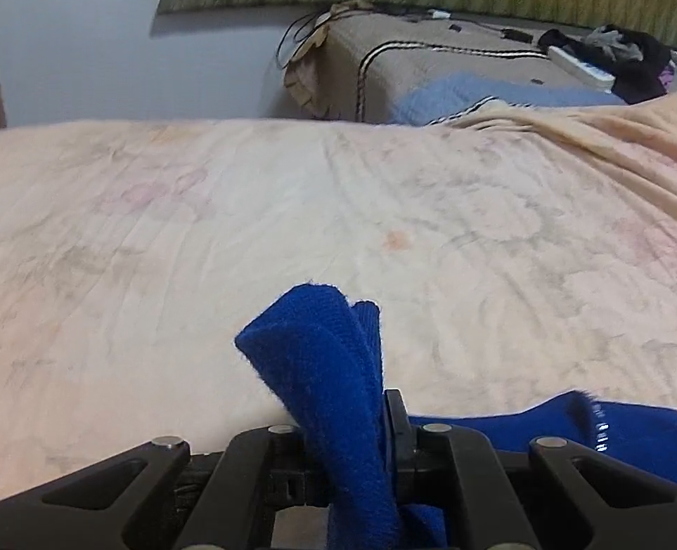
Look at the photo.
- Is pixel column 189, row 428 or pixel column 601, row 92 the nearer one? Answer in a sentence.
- Pixel column 189, row 428 is nearer the lens.
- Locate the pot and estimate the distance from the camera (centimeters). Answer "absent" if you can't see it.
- absent
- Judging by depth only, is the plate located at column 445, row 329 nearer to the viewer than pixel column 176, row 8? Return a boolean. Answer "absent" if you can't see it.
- absent
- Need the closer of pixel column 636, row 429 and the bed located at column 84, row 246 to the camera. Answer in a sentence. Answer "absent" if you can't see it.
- Pixel column 636, row 429 is closer to the camera.
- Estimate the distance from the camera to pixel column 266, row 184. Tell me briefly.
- Somewhere near 46.3 cm.
